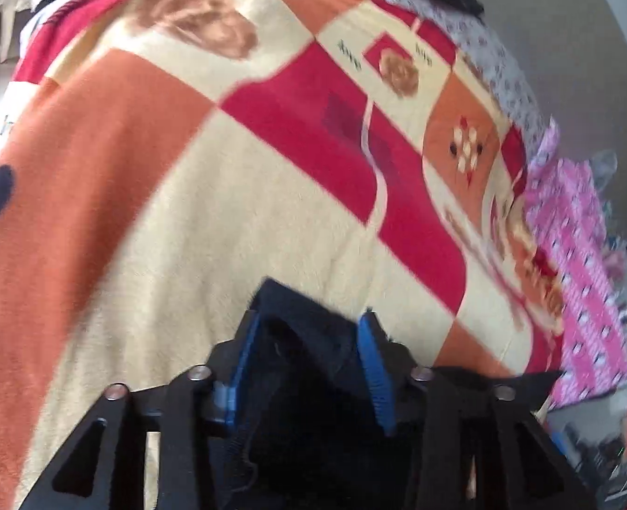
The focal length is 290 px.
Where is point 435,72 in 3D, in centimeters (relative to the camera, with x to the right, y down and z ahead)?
(28.1, -41.8, 51.8)

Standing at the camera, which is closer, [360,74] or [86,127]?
[86,127]

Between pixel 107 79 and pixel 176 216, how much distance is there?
0.11 metres

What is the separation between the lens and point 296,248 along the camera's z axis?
171mm

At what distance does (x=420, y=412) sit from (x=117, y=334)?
13.2cm

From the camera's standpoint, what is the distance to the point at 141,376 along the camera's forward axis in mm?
113

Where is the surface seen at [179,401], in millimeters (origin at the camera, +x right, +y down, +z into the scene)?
(-37, 40, 65)

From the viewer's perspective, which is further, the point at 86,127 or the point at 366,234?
the point at 366,234

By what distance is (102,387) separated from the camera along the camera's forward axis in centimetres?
9.8

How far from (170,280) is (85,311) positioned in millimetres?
49

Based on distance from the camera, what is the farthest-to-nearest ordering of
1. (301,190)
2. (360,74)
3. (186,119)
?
1. (360,74)
2. (301,190)
3. (186,119)

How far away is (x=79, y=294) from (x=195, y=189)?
0.275ft

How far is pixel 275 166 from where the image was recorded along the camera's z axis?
0.555ft

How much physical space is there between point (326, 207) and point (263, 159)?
0.166 feet

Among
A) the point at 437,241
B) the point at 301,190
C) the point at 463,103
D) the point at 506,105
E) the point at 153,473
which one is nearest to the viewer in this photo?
the point at 153,473

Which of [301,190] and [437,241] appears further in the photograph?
[437,241]

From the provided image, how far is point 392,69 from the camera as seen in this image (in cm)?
45.6

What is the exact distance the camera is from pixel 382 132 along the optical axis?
0.38 m

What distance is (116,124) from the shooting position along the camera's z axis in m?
0.12

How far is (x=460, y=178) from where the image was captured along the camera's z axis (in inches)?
20.89

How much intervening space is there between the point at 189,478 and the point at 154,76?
19.9 centimetres

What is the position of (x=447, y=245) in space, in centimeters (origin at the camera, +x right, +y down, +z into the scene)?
(13.0, -0.9, 25.7)

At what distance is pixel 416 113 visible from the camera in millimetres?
471
